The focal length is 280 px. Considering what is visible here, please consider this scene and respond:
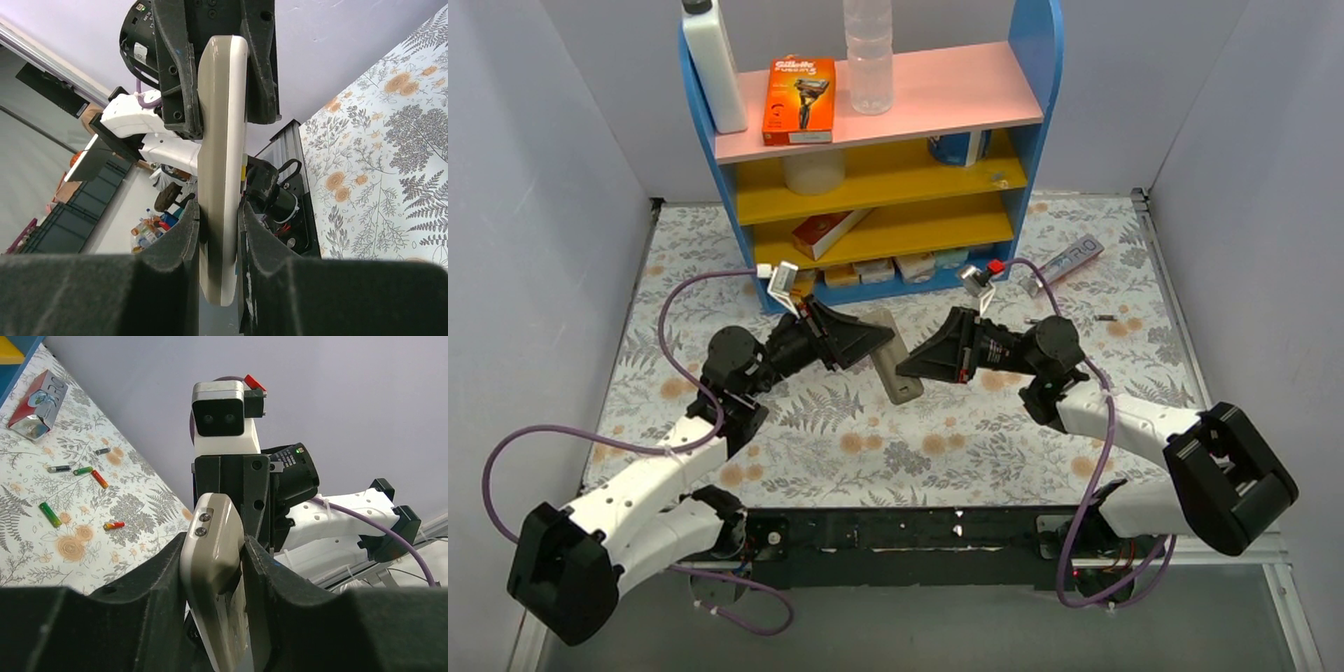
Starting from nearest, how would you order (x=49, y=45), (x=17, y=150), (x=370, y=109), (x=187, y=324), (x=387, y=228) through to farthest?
(x=187, y=324)
(x=387, y=228)
(x=370, y=109)
(x=49, y=45)
(x=17, y=150)

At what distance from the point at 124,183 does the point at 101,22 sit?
216.7 centimetres

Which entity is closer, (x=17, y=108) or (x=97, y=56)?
(x=97, y=56)

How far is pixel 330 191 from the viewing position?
1.607ft

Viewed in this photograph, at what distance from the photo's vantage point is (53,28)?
67.2 cm

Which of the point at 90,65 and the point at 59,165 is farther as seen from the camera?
the point at 59,165

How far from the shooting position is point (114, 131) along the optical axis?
488 mm

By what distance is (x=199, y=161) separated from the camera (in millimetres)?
132

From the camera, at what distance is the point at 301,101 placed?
2.353 ft

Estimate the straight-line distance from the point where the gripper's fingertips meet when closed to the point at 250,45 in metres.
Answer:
0.090

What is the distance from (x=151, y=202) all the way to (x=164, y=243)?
2700mm

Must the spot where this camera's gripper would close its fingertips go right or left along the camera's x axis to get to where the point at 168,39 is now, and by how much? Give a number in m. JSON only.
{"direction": "left", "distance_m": 0.030}

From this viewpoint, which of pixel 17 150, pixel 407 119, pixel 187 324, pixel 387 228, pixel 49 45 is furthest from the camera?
pixel 17 150

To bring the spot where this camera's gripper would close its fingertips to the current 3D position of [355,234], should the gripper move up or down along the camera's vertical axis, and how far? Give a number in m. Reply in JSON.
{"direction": "down", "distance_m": 0.073}

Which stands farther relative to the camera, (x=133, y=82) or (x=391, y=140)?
(x=133, y=82)

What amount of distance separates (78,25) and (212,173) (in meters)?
0.730

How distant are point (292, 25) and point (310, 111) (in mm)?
221

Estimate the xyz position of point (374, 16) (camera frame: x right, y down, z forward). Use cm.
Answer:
(31.8, -32.6, 57.3)

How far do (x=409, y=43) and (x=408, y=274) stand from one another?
26.57 inches

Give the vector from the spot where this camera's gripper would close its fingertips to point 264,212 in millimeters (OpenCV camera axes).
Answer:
(77, 58, 365)

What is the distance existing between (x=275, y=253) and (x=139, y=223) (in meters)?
2.650

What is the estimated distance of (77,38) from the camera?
67.7 cm

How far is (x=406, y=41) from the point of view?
556mm

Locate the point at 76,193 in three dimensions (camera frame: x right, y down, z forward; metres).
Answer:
(-1.306, 0.192, 2.417)

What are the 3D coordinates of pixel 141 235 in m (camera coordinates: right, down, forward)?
(-0.710, 0.555, 2.362)

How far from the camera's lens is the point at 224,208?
0.123 m

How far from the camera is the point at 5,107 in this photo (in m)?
2.427
